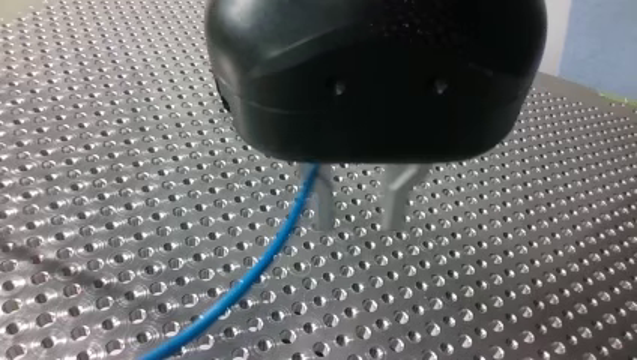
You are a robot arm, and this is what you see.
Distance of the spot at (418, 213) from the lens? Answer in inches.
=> 14.3 inches
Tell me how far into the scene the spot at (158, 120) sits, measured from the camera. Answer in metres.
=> 0.383 metres
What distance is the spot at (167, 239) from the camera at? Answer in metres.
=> 0.293 metres
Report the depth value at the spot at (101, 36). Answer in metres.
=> 0.470 metres
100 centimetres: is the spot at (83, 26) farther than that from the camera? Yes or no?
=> no
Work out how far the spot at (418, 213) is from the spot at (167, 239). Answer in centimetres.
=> 18.9 centimetres
